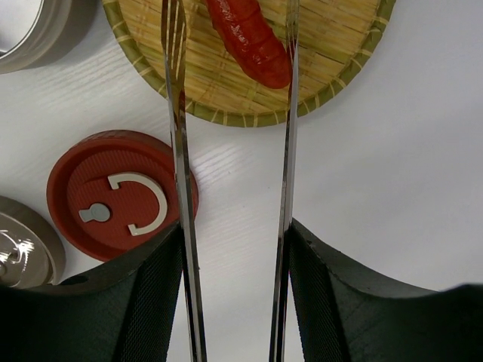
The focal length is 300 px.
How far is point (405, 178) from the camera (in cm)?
25.4
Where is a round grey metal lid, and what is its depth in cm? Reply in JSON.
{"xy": [32, 254], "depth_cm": 26.0}
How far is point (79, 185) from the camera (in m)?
0.230
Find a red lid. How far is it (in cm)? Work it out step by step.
Pixel: (113, 195)
Edges: (53, 222), (173, 160)
Size in the image = sqrt((173 - 53)^2 + (222 - 160)^2) = 135 px
Real size: about 11.1 cm
Distance = focal length * real size / size in the image = 300 * 11.1 / 135 = 24.7 cm
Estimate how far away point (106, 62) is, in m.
0.205
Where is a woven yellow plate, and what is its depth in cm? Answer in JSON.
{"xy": [341, 30], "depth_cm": 19.1}
